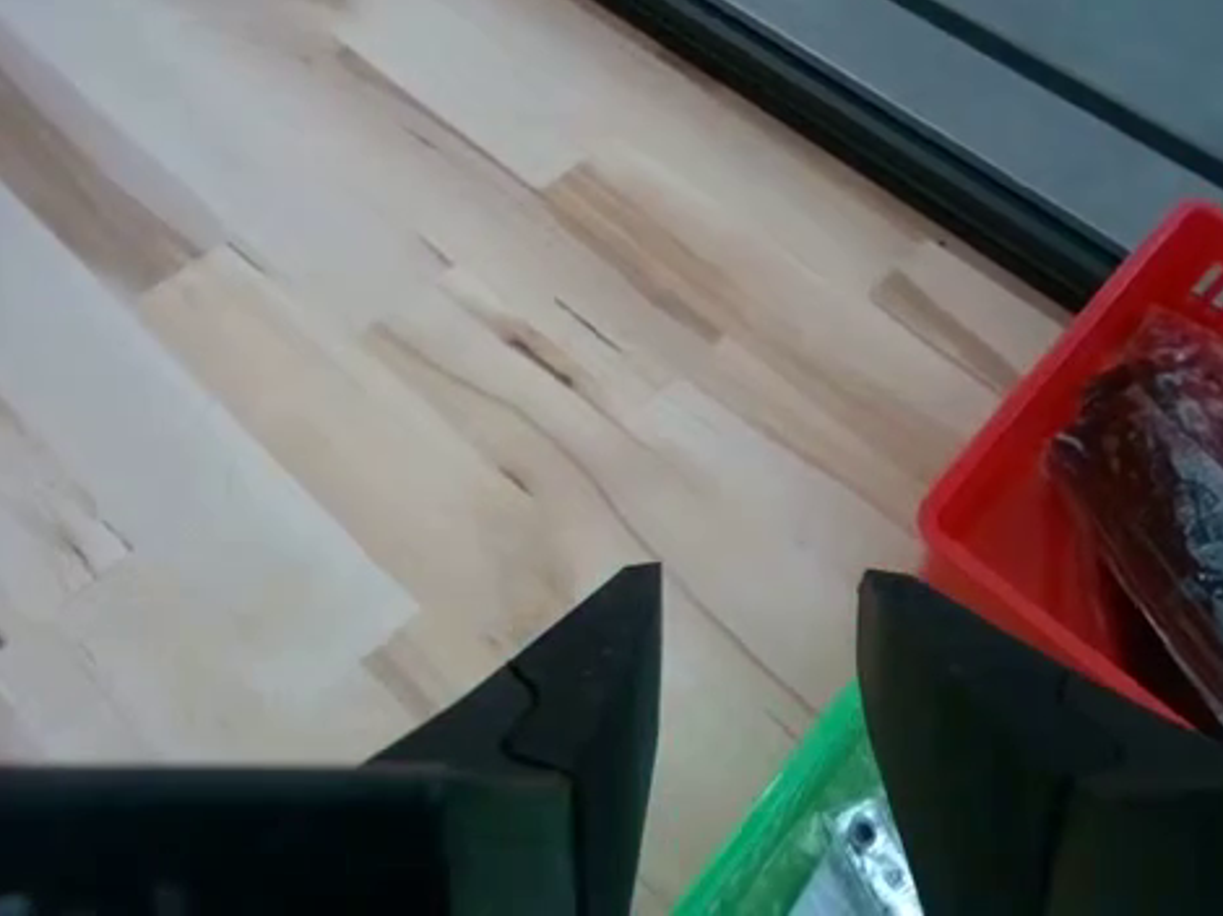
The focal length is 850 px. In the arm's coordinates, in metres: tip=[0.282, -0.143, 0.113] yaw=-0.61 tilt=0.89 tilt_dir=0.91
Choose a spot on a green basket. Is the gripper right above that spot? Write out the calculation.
Green basket: pixel (787, 813)
Spot straight below the gripper: (688, 770)
Gap right in the picture ≈ 0.016 m
Gap up in the picture ≈ -0.017 m
Picture right, in the arm's axes = (cos(yaw), sin(yaw)) = (cos(-0.61), sin(-0.61)) = (0.820, -0.573)
Picture up, in the arm's axes = (-sin(yaw), cos(yaw)) = (0.573, 0.820)
Move = gap right · picture right + gap up · picture up = 0.016 · (0.820, -0.573) + (-0.017) · (0.573, 0.820) = (0.003, -0.023) m
Goal = tip + move = (0.282, -0.143) + (0.003, -0.023) = (0.285, -0.166) m
Distance to move = √(0.003² + (-0.023)²) = 0.023 m
Lined up (within 0.02 m)? 0.023 ≥ 0.02, so no
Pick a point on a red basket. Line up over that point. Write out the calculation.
Red basket: pixel (1208, 274)
Spot straight below the gripper: (688, 770)
Gap right in the picture ≈ 0.160 m
Gap up in the picture ≈ 0.138 m
Picture right, in the arm's axes = (cos(yaw), sin(yaw)) = (cos(-0.61), sin(-0.61)) = (0.820, -0.573)
Picture up, in the arm's axes = (-sin(yaw), cos(yaw)) = (0.573, 0.820)
Move = gap right · picture right + gap up · picture up = 0.160 · (0.820, -0.573) + 0.138 · (0.573, 0.820) = (0.210, 0.021) m
Goal = tip + move = (0.282, -0.143) + (0.210, 0.021) = (0.492, -0.122) m
Distance to move = √(0.210² + 0.021²) = 0.211 m
Lined up before moving (within 0.02 m)? 0.211 ≥ 0.02, so no
